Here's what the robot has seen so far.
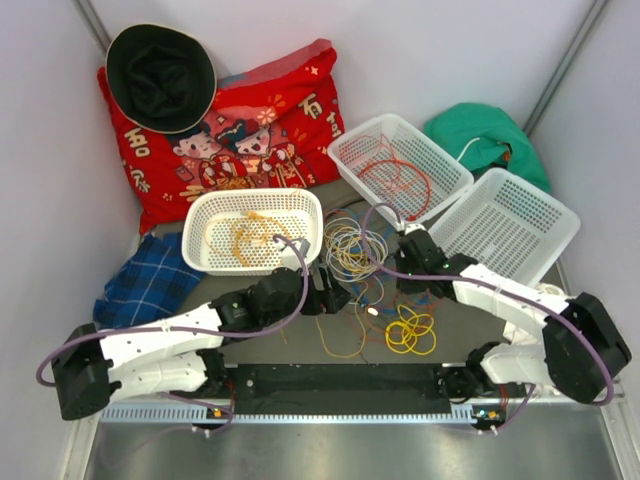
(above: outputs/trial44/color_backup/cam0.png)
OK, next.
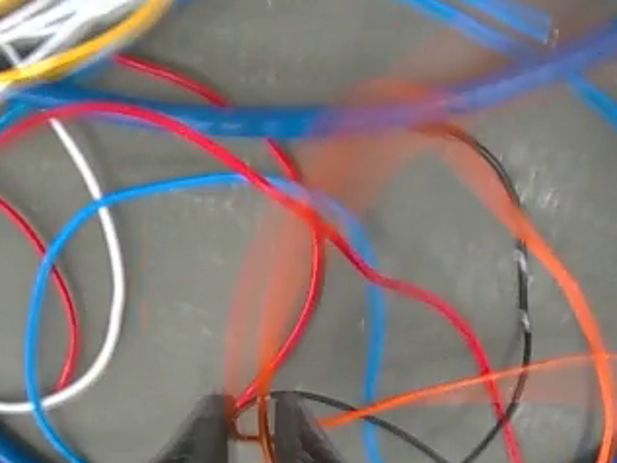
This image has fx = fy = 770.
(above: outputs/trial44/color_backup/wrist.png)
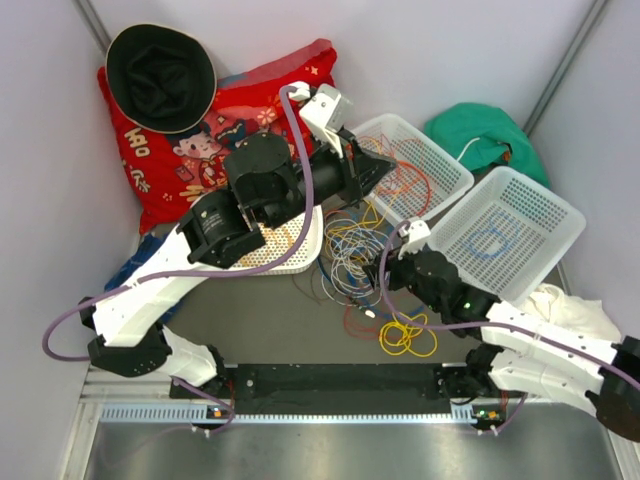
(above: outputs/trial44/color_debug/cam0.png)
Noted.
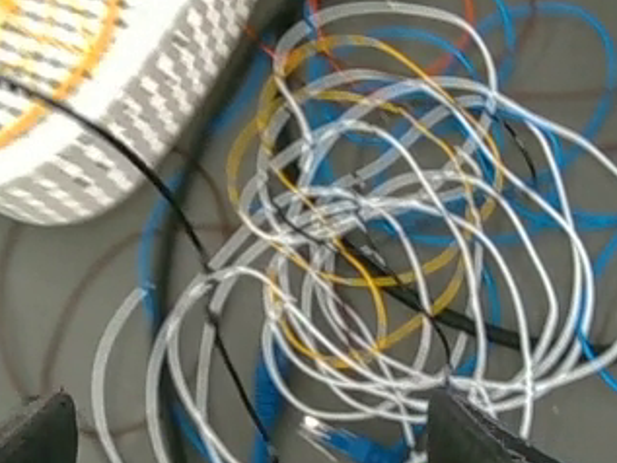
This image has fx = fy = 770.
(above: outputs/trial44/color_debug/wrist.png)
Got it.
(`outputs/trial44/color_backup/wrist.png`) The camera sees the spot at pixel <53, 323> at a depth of 180 mm.
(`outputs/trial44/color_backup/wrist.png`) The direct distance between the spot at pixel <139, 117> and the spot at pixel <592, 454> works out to 127 mm.
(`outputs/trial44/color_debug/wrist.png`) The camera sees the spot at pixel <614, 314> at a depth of 288 mm.
